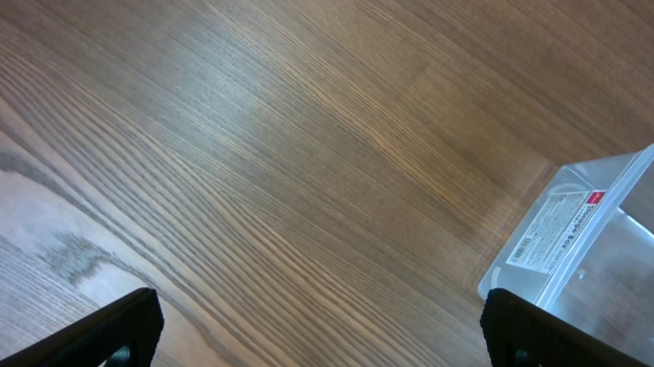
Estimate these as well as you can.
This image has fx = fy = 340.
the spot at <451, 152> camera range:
33.5 cm
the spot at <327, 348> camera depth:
32.0 cm
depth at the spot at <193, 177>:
31.4 cm
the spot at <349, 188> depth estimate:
32.6 cm
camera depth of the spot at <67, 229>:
30.4 cm
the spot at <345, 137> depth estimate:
32.7 cm
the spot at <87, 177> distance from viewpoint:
30.7 cm
